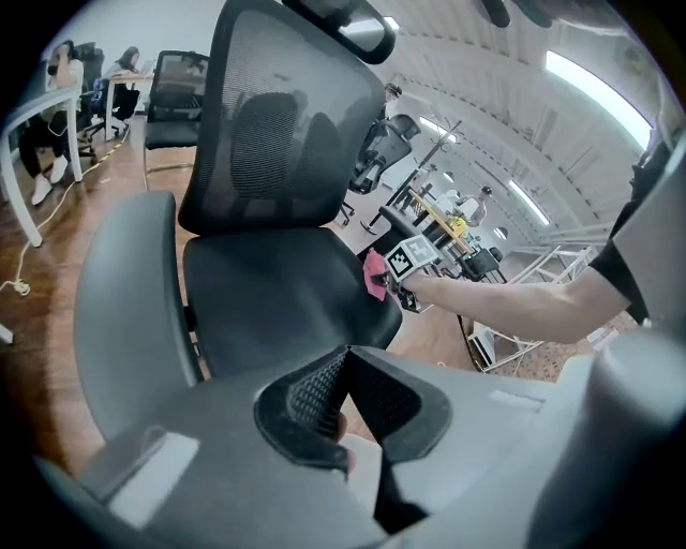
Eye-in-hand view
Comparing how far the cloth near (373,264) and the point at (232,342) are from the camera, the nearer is the point at (232,342).
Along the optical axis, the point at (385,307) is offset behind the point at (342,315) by three inches.
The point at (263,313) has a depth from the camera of eleven inches.
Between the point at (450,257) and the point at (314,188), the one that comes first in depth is the point at (314,188).
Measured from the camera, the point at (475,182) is one hundred twenty-nine inches away.
